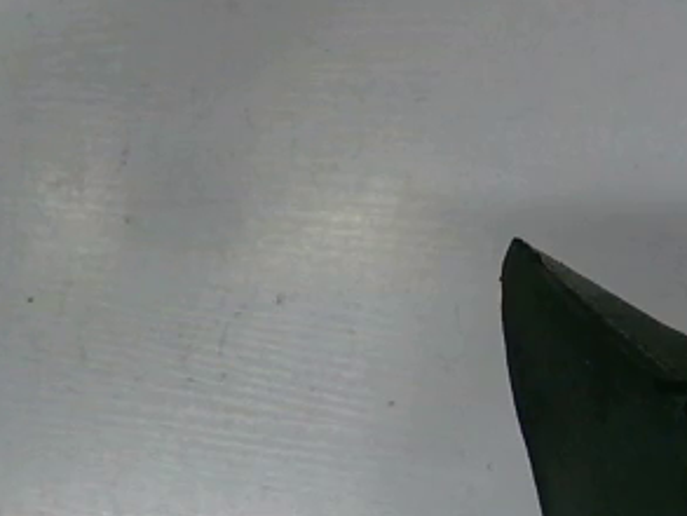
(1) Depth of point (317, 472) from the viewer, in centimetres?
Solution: 27.0
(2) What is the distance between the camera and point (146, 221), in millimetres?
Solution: 297
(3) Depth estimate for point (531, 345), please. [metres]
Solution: 0.136
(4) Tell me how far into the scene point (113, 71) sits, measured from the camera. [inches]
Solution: 12.2
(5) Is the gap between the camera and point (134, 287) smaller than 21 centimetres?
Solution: No.
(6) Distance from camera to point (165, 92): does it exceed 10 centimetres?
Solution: Yes.
